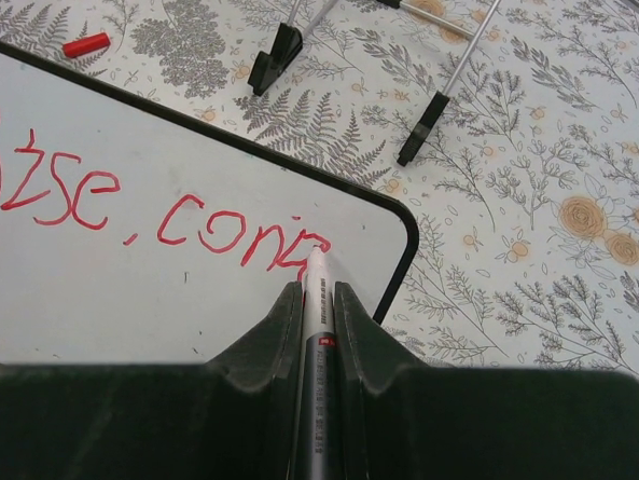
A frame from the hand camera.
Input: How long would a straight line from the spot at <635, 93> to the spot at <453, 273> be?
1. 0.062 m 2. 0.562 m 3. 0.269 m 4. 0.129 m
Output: 3
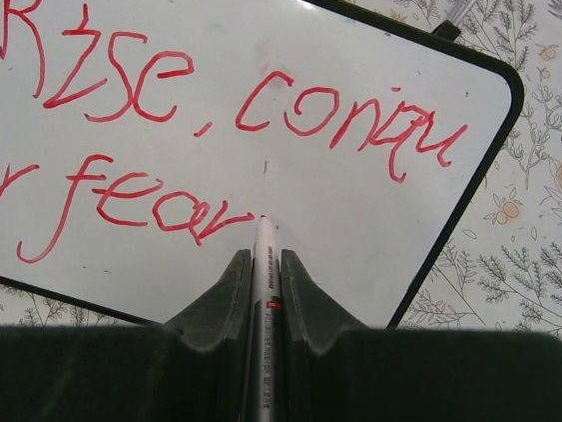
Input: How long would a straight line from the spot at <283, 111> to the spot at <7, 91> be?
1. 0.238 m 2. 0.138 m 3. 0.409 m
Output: 2
